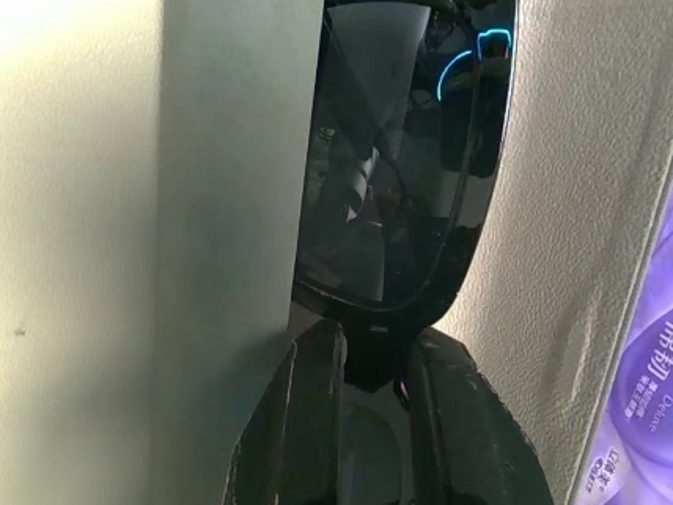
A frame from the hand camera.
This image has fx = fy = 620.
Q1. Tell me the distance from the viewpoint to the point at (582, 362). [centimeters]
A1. 13.4 cm

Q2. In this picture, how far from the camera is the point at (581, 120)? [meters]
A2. 0.135 m

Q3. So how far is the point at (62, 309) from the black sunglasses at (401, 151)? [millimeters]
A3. 74 mm

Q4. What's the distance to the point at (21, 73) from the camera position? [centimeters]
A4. 10.8 cm

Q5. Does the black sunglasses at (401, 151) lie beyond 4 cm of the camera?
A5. Yep

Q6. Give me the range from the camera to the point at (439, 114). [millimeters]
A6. 108 mm

